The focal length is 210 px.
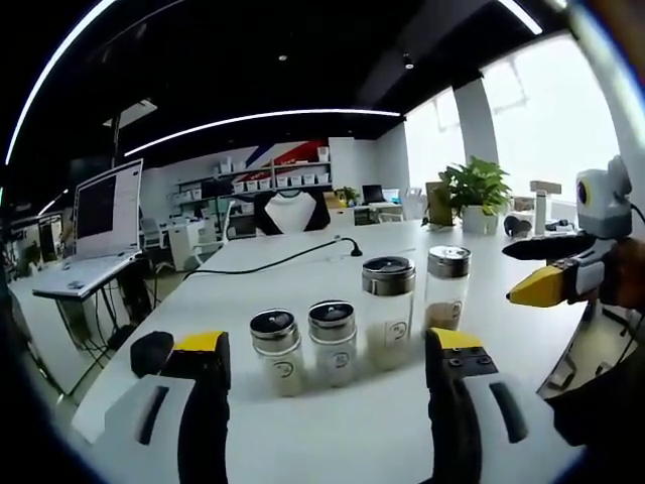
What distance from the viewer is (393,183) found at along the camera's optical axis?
4873 mm

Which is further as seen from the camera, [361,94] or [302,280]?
[361,94]

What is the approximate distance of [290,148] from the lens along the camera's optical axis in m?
5.134

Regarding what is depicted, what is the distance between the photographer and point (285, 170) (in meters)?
5.074

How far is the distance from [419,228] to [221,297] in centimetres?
99.1

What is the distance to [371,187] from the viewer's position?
348.6 cm

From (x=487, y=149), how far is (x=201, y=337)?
3.136m

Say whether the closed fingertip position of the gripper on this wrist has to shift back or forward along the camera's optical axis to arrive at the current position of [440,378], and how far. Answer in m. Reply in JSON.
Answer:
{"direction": "back", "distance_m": 0.063}

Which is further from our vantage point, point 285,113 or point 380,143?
point 380,143

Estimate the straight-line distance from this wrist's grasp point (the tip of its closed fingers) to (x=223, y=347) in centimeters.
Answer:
6.3

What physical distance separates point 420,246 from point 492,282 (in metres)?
0.366

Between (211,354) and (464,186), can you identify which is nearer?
(211,354)

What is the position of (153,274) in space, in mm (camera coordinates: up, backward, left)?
(-594, -2670, 3003)

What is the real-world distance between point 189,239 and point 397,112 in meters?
4.537

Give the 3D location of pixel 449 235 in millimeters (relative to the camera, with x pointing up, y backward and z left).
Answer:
(21, -842, -542)

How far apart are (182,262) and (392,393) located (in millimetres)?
3513

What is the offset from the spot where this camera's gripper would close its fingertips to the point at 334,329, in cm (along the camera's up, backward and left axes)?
(-2.8, -5.0, -0.7)

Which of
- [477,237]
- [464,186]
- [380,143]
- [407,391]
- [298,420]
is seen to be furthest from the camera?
[380,143]

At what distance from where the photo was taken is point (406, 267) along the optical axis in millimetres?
194

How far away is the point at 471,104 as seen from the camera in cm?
201.1

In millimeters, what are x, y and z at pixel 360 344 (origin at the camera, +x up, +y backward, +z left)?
(-140, -259, -42)

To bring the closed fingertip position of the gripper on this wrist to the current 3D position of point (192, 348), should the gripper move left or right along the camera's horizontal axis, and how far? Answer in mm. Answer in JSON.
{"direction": "left", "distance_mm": 64}

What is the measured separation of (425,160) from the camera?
3547 mm

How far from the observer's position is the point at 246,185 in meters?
4.919

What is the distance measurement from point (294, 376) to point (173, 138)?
5.699 meters

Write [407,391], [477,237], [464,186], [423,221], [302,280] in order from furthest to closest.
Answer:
[423,221] > [464,186] > [477,237] > [302,280] > [407,391]

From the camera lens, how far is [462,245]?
0.666 meters
